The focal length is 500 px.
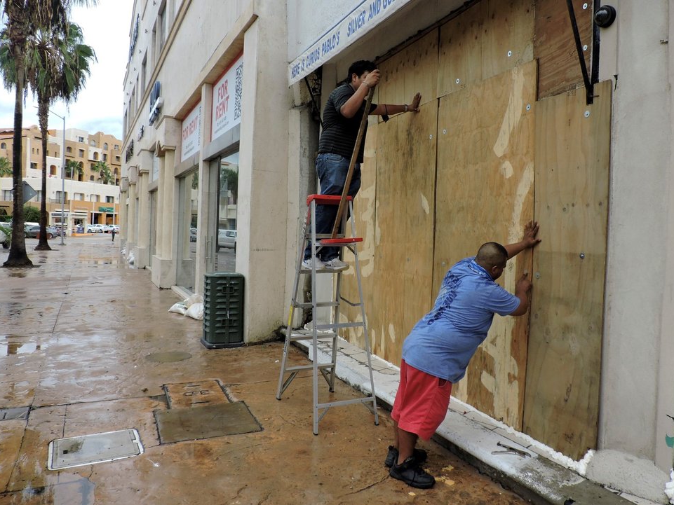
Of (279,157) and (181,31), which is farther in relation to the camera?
(181,31)

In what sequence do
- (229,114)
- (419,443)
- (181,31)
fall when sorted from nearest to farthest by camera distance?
1. (419,443)
2. (229,114)
3. (181,31)

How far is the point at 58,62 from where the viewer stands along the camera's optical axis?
853 inches

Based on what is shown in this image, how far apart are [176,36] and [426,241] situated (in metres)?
10.9

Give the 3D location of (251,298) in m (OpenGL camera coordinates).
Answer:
(-1.13, -0.61, -6.59)

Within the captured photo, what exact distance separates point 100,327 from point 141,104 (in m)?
15.1

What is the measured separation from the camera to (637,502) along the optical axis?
8.42ft

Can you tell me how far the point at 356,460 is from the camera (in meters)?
3.35

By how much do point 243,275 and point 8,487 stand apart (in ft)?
13.3

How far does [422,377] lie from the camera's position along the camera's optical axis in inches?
122

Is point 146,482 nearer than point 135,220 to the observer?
Yes

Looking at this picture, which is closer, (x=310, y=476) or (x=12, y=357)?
(x=310, y=476)

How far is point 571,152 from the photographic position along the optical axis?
3.08 metres

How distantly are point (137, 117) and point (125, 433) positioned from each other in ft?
68.3

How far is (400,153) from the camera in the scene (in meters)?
4.88

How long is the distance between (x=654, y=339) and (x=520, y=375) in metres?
1.03

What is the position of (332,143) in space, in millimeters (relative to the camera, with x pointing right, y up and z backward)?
(-42, 924, -4238)

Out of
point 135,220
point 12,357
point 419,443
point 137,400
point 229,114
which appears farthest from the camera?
point 135,220

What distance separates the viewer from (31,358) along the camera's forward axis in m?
5.72

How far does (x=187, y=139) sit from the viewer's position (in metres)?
11.9

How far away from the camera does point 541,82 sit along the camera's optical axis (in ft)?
11.1

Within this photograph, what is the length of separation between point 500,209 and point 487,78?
1.05 m

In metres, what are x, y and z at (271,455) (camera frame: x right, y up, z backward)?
(-0.45, -1.38, -3.39)
